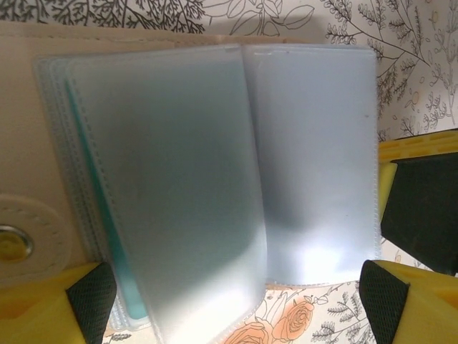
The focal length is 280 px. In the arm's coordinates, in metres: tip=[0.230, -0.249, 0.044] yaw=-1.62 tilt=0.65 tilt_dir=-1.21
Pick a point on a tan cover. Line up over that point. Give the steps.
Tan cover: at (28, 143)
Where the gripper would land: (221, 262)
Gap right in the image ~ -0.052 m
Gap up in the image ~ 0.045 m
Image right, in the arm's axes = (cos(yaw), sin(yaw)) = (cos(-1.62), sin(-1.62)) = (-0.049, -0.999)
Image up, in the arm's axes = (-sin(yaw), cos(yaw)) = (0.999, -0.049)
Move = gap right * image right + gap up * image up = -0.052 * (-0.049, -0.999) + 0.045 * (0.999, -0.049) = (0.048, 0.050) m
Goal = tip + move = (0.230, -0.249) + (0.048, 0.050) = (0.278, -0.199) m
Distance to move = sqrt(0.048**2 + 0.050**2) = 0.069 m
Lined up before moving (within 0.02 m)? 0.069 >= 0.02, so no
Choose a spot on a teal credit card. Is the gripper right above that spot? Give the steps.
Teal credit card: at (127, 282)
Where the gripper would land: (221, 262)
Gap right in the image ~ -0.031 m
Gap up in the image ~ -0.003 m
Image right, in the arm's axes = (cos(yaw), sin(yaw)) = (cos(-1.62), sin(-1.62)) = (-0.049, -0.999)
Image up, in the arm's axes = (-sin(yaw), cos(yaw)) = (0.999, -0.049)
Move = gap right * image right + gap up * image up = -0.031 * (-0.049, -0.999) + (-0.003) * (0.999, -0.049) = (-0.001, 0.031) m
Goal = tip + move = (0.230, -0.249) + (-0.001, 0.031) = (0.229, -0.218) m
Distance to move = sqrt((-0.001)**2 + 0.031**2) = 0.031 m
Lined up (within 0.02 m)? 0.031 >= 0.02, so no
